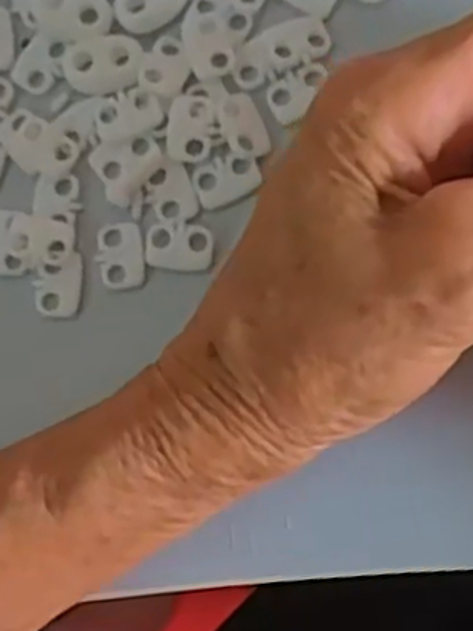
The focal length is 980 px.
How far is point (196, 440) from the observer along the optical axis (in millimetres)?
208

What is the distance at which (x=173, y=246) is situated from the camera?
0.268m

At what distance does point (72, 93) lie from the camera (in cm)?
28.0

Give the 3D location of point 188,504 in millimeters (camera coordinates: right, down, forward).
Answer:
(-11, 44, 223)

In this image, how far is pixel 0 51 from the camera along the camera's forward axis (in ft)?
0.935

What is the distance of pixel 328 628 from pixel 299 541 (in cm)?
25.7

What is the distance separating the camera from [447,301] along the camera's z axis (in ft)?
0.626

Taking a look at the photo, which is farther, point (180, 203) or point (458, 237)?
point (180, 203)

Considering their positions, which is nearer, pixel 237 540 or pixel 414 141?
pixel 414 141

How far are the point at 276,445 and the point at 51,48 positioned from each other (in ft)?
0.455

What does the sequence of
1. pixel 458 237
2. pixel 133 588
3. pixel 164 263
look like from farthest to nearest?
pixel 164 263, pixel 133 588, pixel 458 237

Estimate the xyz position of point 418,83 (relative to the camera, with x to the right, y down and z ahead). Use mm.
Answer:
(37, -46, 200)

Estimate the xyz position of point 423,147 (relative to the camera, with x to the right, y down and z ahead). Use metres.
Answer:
(0.039, -0.034, 0.204)

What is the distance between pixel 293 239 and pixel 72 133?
0.099 meters

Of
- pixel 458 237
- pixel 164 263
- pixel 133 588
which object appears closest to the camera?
pixel 458 237

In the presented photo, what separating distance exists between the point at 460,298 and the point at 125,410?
0.250 feet

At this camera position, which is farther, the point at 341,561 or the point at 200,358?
the point at 341,561

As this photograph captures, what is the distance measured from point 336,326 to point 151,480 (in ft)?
0.178

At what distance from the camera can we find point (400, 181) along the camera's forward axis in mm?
204

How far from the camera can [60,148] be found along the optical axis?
0.275 meters

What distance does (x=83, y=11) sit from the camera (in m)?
0.280

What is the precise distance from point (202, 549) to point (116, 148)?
0.111 metres

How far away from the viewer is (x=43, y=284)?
270 mm
